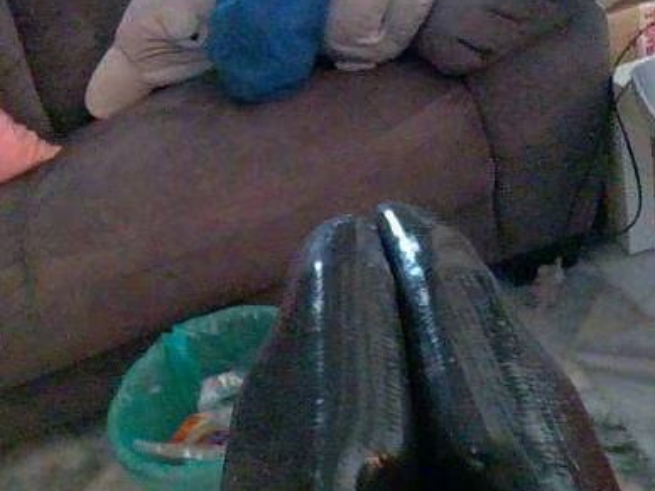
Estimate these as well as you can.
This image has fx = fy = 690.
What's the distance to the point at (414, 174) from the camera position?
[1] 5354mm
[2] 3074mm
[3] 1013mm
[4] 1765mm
[3] 1013mm
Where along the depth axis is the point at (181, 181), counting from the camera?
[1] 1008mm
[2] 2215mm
[1] 1008mm
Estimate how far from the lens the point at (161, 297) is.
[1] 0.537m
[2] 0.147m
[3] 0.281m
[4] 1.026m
[4] 1.026m
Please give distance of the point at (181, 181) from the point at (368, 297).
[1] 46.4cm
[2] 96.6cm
[2] 96.6cm
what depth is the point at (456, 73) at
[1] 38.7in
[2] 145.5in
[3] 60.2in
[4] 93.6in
[1] 38.7in
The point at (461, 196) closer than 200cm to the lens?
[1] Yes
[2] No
[1] Yes
